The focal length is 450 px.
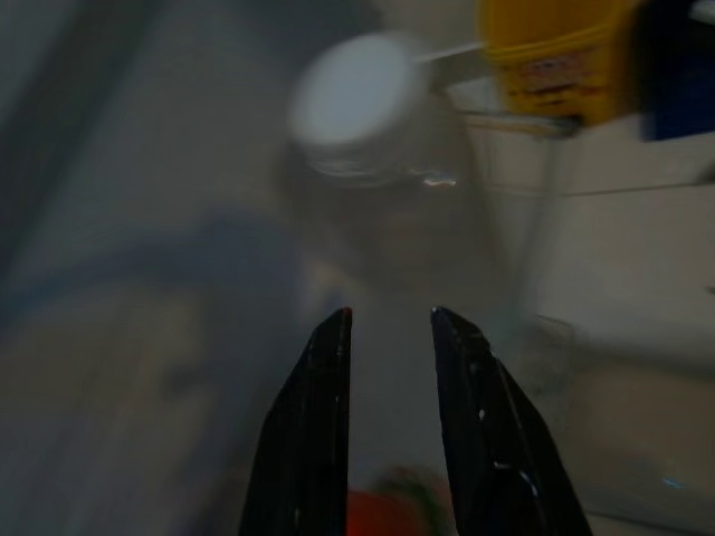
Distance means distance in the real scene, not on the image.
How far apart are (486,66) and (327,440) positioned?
1090 millimetres

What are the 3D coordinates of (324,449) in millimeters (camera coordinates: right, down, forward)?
(-5, 28, 70)

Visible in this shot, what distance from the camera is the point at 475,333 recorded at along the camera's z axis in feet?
0.305

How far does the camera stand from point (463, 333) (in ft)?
0.304

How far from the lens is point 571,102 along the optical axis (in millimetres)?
875

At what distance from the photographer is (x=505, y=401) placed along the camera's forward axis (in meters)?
0.077

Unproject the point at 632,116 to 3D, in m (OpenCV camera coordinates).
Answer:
(0.554, -0.307, 0.888)

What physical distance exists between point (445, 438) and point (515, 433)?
0.021 m

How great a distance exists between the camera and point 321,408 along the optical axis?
0.249 ft

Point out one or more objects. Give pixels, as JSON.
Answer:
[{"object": "bottle", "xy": [374, 145]}]

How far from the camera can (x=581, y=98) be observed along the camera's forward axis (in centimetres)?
86.3

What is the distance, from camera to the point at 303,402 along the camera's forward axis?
0.250 feet

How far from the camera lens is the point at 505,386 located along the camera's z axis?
0.080 meters
